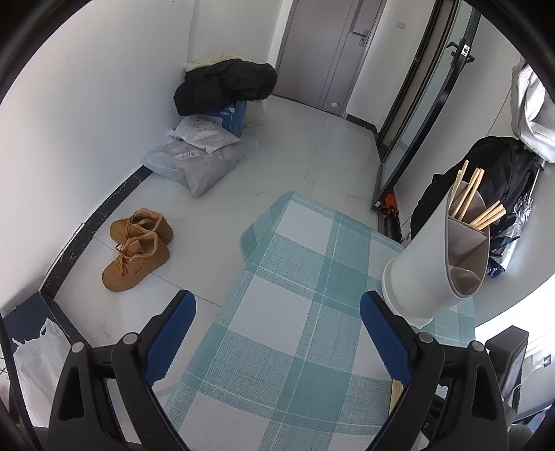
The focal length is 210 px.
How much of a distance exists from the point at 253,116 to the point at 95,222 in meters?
1.199

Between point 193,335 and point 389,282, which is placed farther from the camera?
point 193,335

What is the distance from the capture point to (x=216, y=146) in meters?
0.895

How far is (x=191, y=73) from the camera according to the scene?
685 millimetres

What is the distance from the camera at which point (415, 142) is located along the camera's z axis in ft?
2.342

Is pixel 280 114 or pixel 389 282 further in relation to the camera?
pixel 280 114

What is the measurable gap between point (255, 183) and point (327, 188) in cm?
38.5

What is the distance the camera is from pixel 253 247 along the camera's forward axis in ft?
1.516

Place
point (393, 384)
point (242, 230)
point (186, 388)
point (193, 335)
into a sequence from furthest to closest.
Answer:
point (242, 230) → point (193, 335) → point (393, 384) → point (186, 388)

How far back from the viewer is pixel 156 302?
57.9cm

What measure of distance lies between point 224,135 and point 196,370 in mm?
1018

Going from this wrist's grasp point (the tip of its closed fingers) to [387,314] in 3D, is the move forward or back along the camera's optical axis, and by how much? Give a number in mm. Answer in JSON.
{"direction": "back", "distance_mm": 48}

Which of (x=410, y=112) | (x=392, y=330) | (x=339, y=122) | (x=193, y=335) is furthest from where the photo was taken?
(x=339, y=122)

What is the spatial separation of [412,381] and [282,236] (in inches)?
9.88

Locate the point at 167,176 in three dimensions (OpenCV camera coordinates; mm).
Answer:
(-498, -275, 857)

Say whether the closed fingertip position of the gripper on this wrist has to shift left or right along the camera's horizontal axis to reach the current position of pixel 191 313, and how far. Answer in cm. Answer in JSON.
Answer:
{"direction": "left", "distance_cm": 4.3}

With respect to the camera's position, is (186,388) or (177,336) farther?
(186,388)

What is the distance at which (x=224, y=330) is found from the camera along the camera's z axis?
198 millimetres

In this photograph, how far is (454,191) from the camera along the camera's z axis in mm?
165

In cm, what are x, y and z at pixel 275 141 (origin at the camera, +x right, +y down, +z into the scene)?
(-0.6, -61.9, 130.0)

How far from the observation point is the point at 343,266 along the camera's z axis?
284 mm

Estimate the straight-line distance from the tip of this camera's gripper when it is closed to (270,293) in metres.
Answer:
0.110

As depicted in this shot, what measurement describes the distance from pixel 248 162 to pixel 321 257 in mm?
932

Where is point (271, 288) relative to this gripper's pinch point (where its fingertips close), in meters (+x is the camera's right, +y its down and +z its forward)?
(-0.006, 0.024, 0.110)

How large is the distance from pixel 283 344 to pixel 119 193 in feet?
2.985

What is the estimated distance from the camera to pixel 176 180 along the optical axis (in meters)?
0.863

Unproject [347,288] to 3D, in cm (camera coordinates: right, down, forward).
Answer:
(9.2, 6.7, 26.5)
